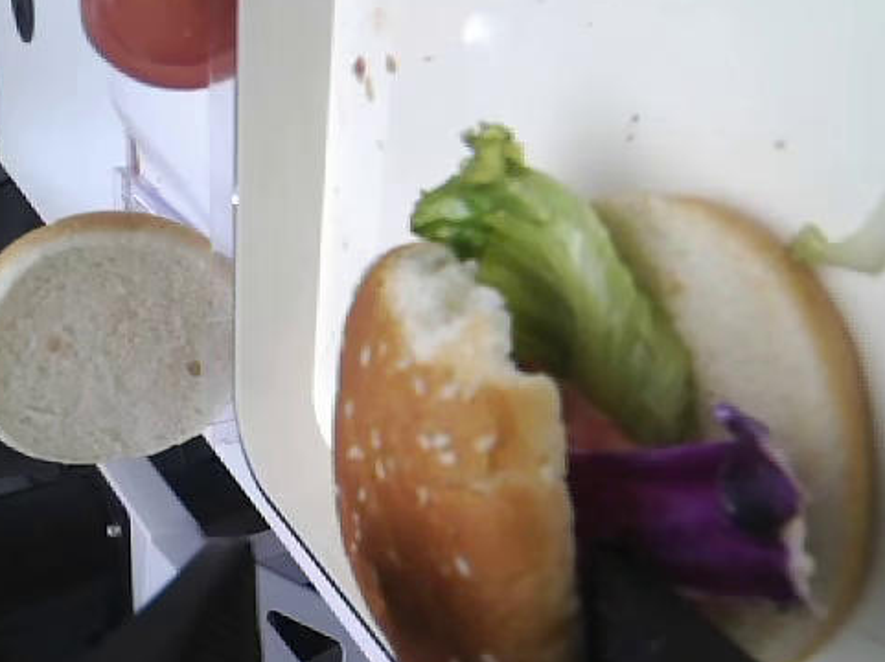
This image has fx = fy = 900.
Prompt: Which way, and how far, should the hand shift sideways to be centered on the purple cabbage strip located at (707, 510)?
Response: Should be 3.5 centimetres to the right.

